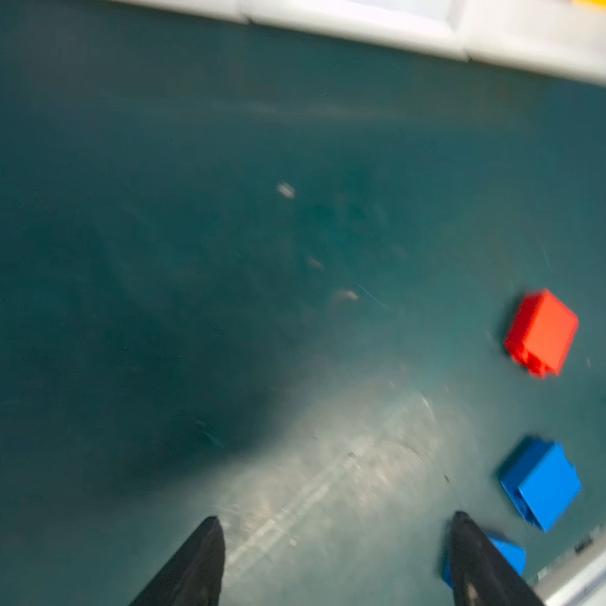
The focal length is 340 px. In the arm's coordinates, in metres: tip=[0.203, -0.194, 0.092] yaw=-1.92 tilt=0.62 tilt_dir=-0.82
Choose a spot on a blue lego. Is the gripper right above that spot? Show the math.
Blue lego: pixel (541, 482)
Spot straight below the gripper: (288, 433)
Error right in the image ≈ 0.148 m
Error up in the image ≈ -0.035 m
Image right, in the arm's axes = (cos(yaw), sin(yaw)) = (cos(-1.92), sin(-1.92)) = (-0.342, -0.940)
Image up, in the arm's axes = (-sin(yaw), cos(yaw)) = (0.940, -0.342)
Move = error right · image right + error up · image up = 0.148 · (-0.342, -0.940) + (-0.035) · (0.940, -0.342) = (-0.084, -0.127) m
New position = tip + move = (0.203, -0.194) + (-0.084, -0.127) = (0.119, -0.321) m
Length of the move = √((-0.084)² + (-0.127)²) = 0.152 m
Lined up (within 0.02 m)? 0.152 ≥ 0.02, so no
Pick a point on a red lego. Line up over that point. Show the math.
Red lego: pixel (541, 334)
Spot straight below the gripper: (288, 433)
Error right in the image ≈ 0.152 m
Error up in the image ≈ 0.048 m
Image right, in the arm's axes = (cos(yaw), sin(yaw)) = (cos(-1.92), sin(-1.92)) = (-0.342, -0.940)
Image up, in the arm's axes = (-sin(yaw), cos(yaw)) = (0.940, -0.342)
Move = error right · image right + error up · image up = 0.152 · (-0.342, -0.940) + 0.048 · (0.940, -0.342) = (-0.007, -0.159) m
New position = tip + move = (0.203, -0.194) + (-0.007, -0.159) = (0.196, -0.353) m
Length of the move = √((-0.007)² + (-0.159)²) = 0.159 m
Lined up before the move (within 0.02 m)? 0.159 ≥ 0.02, so no
